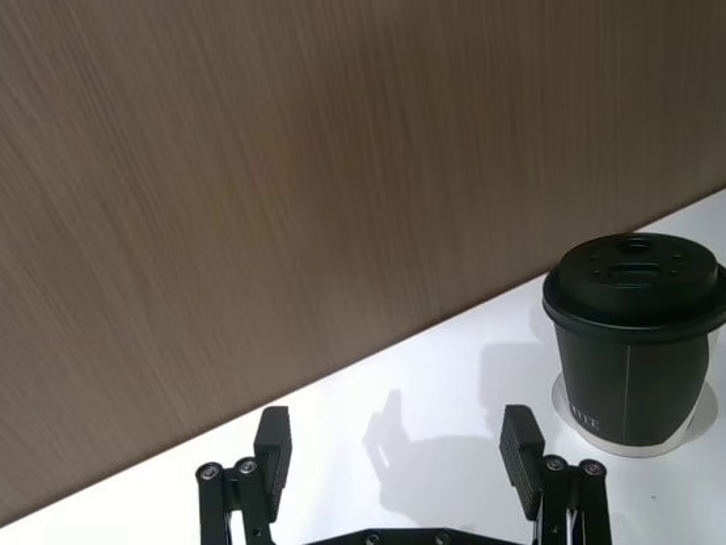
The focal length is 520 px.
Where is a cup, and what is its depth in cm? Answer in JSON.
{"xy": [638, 304], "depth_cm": 22.7}
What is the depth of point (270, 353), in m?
0.388
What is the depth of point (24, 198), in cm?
28.1
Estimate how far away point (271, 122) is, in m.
0.325
